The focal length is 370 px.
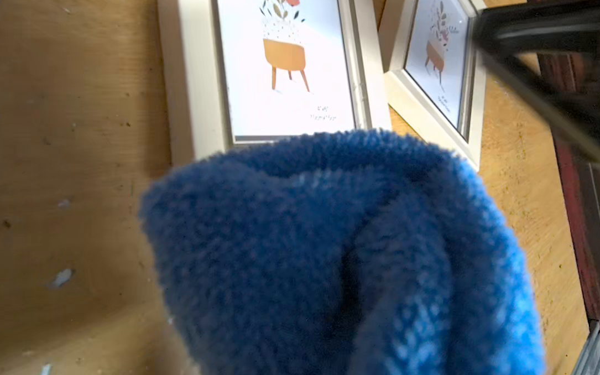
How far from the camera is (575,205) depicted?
2.041 ft

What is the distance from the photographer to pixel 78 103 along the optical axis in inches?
5.91

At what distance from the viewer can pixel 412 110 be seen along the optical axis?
0.290 meters

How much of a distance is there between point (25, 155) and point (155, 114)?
0.049 m

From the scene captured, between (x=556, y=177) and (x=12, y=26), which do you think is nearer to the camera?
(x=12, y=26)

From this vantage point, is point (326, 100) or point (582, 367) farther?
point (582, 367)

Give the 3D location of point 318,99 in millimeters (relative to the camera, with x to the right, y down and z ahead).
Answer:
(12, -50, 219)

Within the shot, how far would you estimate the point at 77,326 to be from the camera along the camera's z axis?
5.83 inches

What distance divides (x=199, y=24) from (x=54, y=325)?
125 mm

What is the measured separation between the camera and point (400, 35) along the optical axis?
10.82 inches

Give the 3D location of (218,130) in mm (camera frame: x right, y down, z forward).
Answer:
(-36, -25, 171)

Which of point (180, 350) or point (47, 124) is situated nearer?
point (47, 124)

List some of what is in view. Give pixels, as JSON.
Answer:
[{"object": "fluffy blue cloth", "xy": [345, 296]}]

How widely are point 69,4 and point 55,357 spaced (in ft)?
0.408

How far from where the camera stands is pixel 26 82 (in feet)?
0.459

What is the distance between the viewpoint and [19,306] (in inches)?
5.41

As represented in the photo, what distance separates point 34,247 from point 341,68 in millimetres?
180

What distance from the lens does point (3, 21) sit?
136 millimetres
